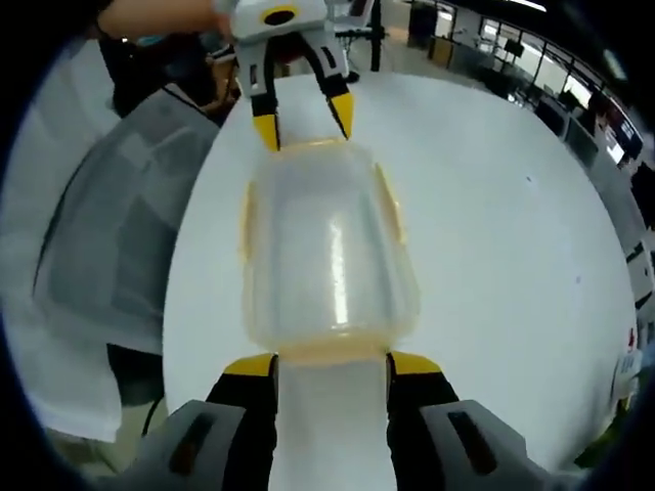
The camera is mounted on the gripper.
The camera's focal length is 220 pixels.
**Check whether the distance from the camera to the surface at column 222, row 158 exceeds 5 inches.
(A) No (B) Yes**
B

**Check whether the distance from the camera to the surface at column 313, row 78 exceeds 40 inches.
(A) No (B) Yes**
A

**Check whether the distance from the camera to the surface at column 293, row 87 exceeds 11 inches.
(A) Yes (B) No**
A

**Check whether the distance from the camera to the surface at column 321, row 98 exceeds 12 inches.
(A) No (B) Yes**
B

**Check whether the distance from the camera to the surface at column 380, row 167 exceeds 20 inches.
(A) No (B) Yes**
A

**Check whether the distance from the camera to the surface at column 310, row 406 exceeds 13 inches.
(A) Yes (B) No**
B

